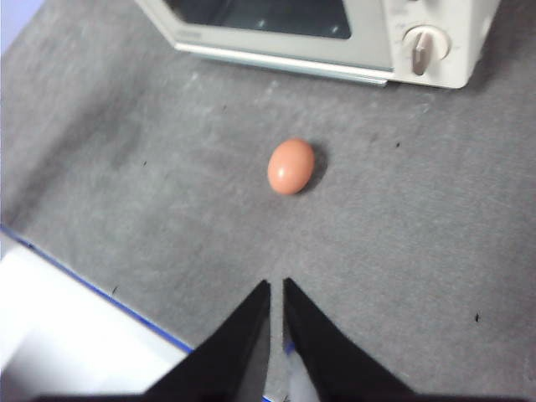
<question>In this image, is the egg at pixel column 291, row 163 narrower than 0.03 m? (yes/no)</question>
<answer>No</answer>
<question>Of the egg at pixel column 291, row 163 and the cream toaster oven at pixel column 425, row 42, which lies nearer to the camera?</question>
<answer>The cream toaster oven</answer>
